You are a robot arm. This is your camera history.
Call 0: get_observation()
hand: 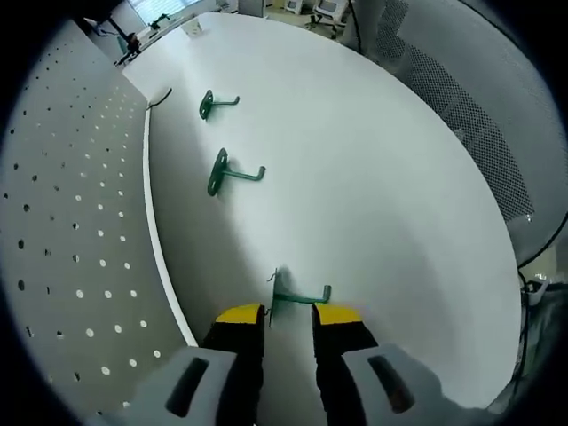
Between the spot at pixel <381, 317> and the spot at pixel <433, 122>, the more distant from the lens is the spot at pixel <433, 122>.
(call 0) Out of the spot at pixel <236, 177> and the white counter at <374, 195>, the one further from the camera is the spot at pixel <236, 177>.
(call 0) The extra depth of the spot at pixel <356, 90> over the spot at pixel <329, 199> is 24 mm.
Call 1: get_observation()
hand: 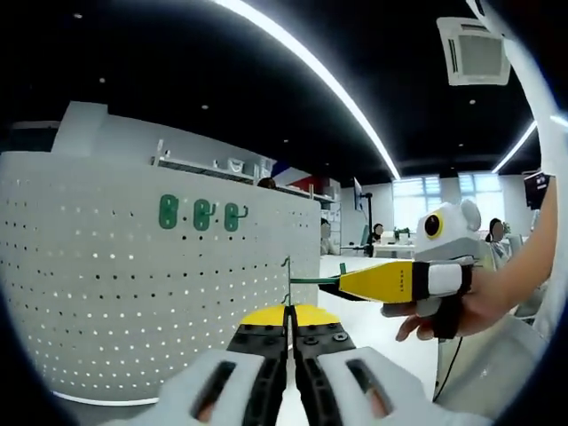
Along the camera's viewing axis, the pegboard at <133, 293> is 161 mm out.
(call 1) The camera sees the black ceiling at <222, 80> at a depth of 1733 mm.
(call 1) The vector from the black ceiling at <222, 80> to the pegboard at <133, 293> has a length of 2420 mm.
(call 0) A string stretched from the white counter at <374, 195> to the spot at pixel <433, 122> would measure 133 mm.
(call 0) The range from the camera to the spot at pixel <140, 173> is 180 mm.
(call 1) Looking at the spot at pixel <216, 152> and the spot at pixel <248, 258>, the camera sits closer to the spot at pixel <248, 258>.
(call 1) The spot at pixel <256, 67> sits 1622 mm from the camera.
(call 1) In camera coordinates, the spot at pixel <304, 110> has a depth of 2487 mm.
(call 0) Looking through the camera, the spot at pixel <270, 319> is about 131 mm away.
